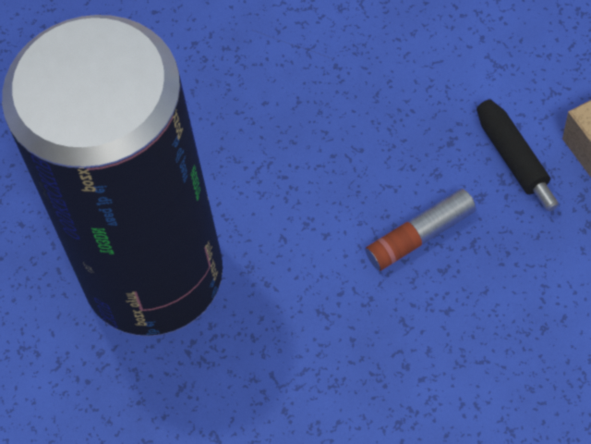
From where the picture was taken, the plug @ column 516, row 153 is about 53.9cm away.
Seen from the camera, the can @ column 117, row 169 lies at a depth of 41.3cm.
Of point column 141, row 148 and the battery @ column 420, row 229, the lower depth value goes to point column 141, row 148.
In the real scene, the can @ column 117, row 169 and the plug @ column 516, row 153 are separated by 18.5cm, point to point.
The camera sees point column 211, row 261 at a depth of 50.5cm.
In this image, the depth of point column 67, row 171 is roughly 41.3cm.
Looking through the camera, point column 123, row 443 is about 50.6cm away.
